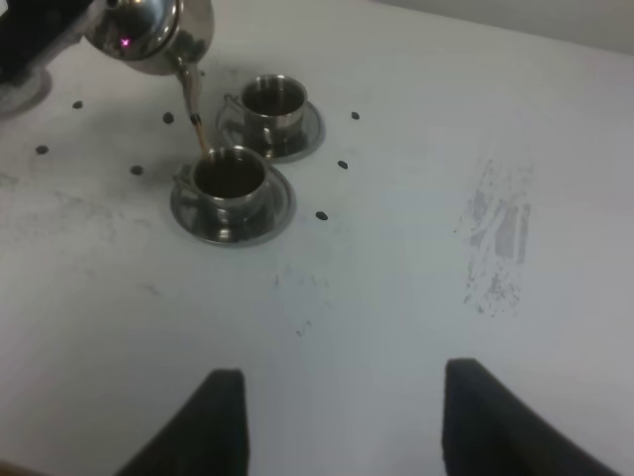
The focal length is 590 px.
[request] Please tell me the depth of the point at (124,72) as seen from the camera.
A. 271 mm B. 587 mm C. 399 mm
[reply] B
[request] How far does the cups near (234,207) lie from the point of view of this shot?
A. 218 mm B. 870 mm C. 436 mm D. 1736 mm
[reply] C
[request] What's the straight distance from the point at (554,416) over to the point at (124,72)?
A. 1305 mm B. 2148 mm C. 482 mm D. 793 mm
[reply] C
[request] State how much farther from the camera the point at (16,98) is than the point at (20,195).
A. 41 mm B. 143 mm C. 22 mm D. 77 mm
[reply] D
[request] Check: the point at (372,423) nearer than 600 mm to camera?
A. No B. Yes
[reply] B
